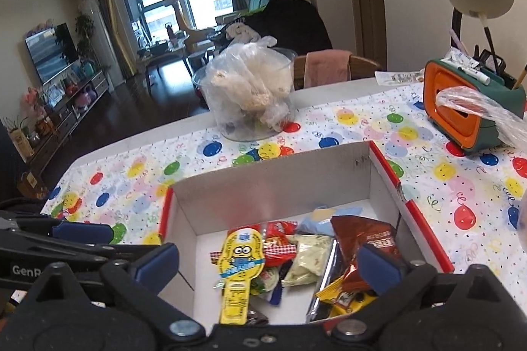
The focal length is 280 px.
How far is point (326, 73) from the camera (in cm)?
90.2
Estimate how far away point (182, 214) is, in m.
0.39
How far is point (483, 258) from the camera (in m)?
0.29
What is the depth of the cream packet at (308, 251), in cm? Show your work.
Real span: about 6.0 cm
Opposite edges: (305, 284), (310, 234)
Span in the image = sqrt((310 - 305)^2 + (284 - 234)^2) = 50 px
Distance from the camera = focal length * real span / span in the image = 280 * 6.0 / 50 = 33.6 cm
